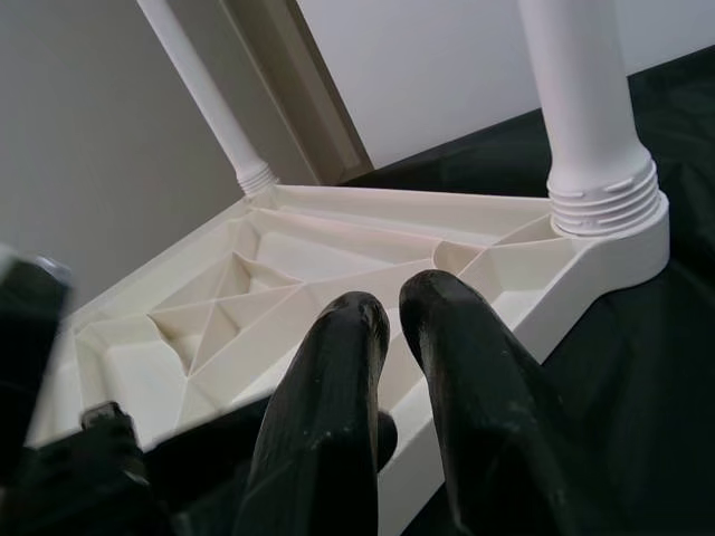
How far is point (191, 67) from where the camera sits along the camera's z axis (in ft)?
1.908

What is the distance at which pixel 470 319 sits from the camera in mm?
75

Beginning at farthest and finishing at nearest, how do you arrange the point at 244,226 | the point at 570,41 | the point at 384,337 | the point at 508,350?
the point at 244,226, the point at 570,41, the point at 384,337, the point at 508,350

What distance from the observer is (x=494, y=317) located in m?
0.077

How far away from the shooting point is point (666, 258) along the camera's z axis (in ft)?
0.840

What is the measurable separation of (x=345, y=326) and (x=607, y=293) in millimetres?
232

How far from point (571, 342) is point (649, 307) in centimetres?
4.5

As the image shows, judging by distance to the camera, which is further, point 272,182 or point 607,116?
point 272,182

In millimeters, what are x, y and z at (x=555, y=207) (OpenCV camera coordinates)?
(116, -33, 264)

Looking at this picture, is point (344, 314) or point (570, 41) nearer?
point (344, 314)

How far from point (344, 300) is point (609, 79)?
0.708ft

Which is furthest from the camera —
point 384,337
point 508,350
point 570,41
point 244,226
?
point 244,226

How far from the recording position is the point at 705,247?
263 mm

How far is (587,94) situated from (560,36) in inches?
1.28

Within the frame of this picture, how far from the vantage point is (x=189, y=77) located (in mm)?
584

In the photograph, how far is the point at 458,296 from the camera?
84 millimetres

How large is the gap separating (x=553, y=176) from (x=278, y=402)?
0.792 feet

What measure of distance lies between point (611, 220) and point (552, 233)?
3.8cm

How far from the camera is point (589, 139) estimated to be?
9.49 inches

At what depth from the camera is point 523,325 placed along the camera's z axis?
228 millimetres

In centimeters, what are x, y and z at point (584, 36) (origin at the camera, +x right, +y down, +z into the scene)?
(11.3, -11.3, 22.4)

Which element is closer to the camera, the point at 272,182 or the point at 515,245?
the point at 515,245

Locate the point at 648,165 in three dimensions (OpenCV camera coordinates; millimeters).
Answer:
(156, -52, 242)
